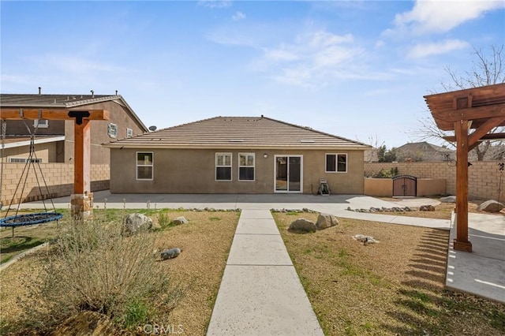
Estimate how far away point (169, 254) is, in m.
4.461
